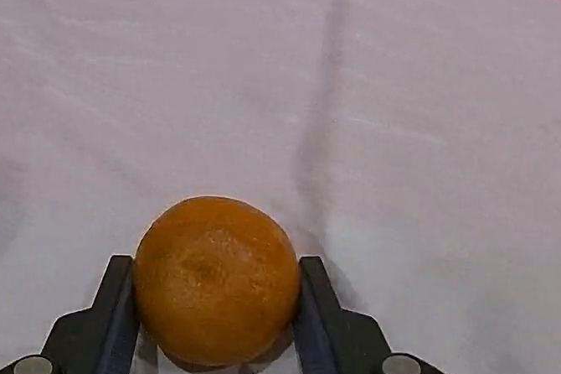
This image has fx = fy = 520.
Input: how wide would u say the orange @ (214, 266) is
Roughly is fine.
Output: about 4 centimeters
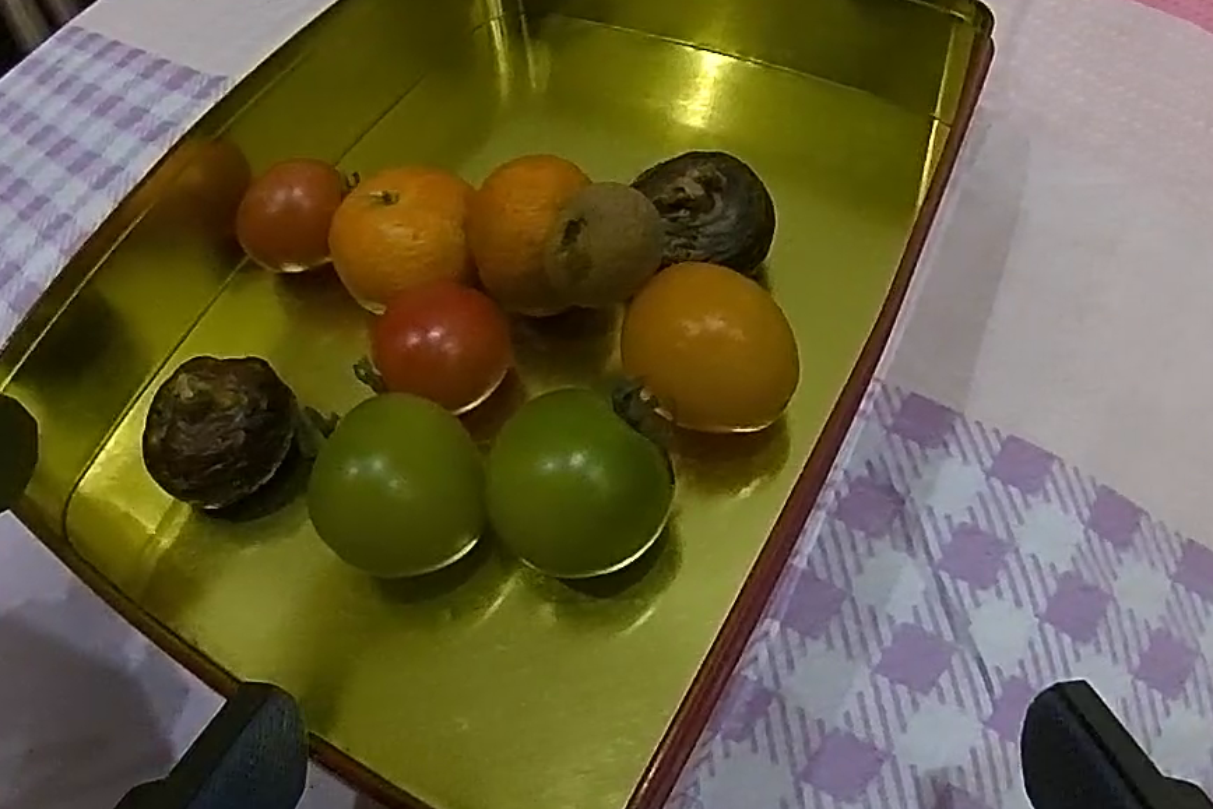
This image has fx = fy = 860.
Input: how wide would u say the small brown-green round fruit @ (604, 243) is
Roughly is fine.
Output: about 3 centimeters
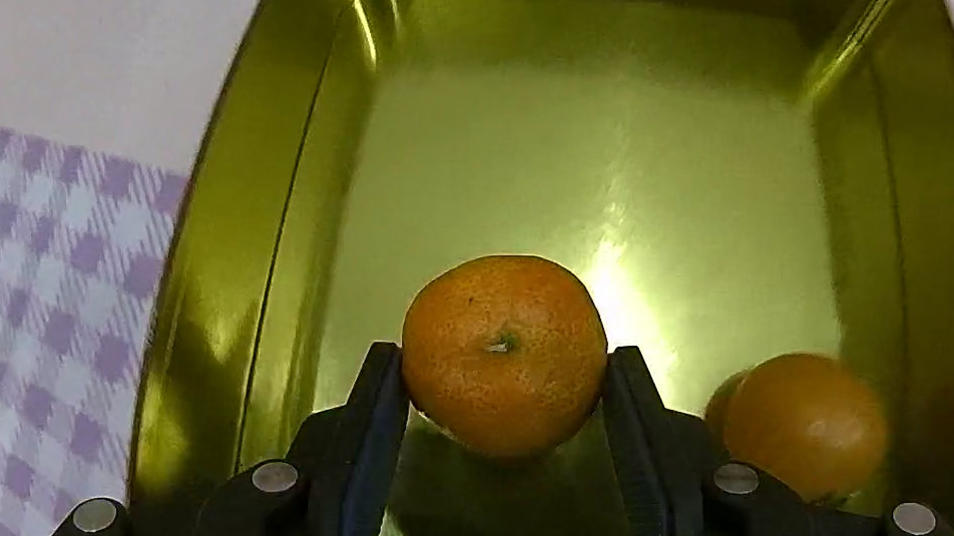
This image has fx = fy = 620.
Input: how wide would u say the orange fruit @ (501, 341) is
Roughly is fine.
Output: about 4 centimeters
